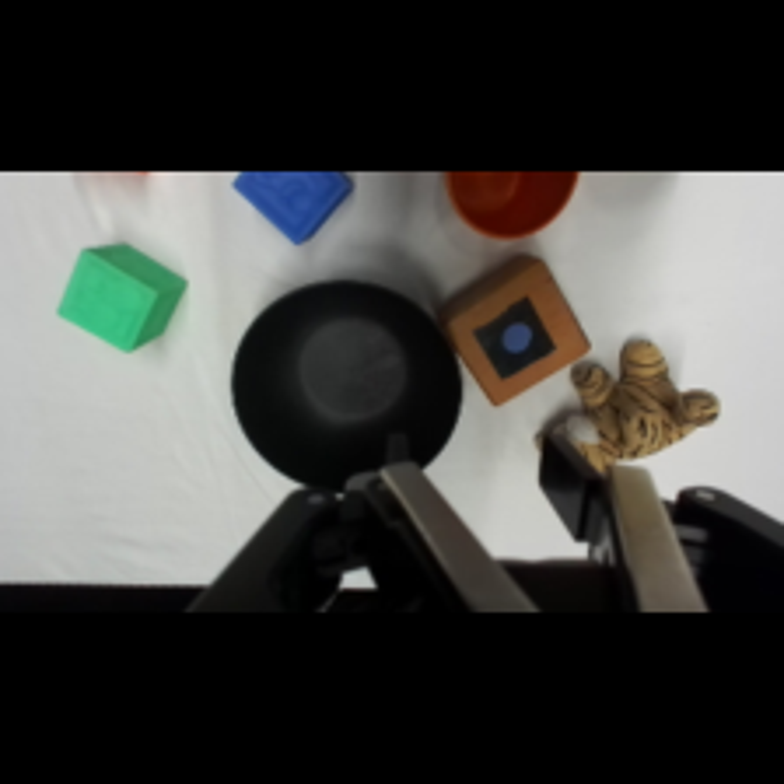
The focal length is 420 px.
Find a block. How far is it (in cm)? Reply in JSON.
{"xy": [516, 327], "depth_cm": 32.6}
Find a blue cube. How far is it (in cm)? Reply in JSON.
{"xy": [299, 201], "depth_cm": 28.1}
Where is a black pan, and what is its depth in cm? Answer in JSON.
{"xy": [323, 376], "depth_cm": 37.6}
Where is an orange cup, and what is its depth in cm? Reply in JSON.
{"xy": [498, 204], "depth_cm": 32.2}
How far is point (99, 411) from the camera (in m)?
0.39
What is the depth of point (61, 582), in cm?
46.5
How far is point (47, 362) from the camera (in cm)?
37.3
